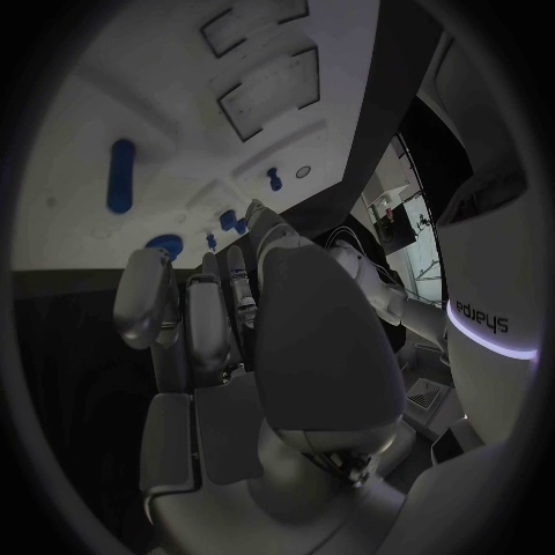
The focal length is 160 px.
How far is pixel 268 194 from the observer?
0.707ft

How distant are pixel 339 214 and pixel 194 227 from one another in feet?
1.539

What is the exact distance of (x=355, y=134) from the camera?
15.6 centimetres

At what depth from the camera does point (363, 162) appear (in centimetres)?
23.1

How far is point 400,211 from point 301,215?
1.547m

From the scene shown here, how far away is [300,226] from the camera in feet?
1.462

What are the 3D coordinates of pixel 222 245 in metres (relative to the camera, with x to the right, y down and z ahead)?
(-0.110, -0.054, 0.322)

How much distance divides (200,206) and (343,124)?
187 millimetres

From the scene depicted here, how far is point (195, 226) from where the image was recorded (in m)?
0.205

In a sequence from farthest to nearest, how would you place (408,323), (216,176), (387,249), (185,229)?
(387,249) → (408,323) → (185,229) → (216,176)

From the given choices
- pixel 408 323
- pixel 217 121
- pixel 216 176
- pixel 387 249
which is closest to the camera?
pixel 217 121

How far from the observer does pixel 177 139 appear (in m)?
0.085

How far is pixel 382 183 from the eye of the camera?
1168 mm

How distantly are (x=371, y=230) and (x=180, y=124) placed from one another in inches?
68.15

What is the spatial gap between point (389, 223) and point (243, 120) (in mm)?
1862

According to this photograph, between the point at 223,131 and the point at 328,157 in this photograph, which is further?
the point at 328,157

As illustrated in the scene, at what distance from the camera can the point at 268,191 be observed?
208 millimetres

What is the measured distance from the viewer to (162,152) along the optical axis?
81mm

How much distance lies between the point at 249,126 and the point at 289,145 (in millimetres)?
62

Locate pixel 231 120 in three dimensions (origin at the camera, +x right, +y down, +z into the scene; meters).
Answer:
(-0.027, -0.082, 0.081)

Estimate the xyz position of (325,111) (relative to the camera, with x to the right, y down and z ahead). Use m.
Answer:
(0.049, -0.124, 0.110)

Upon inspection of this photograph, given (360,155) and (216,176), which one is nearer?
(216,176)
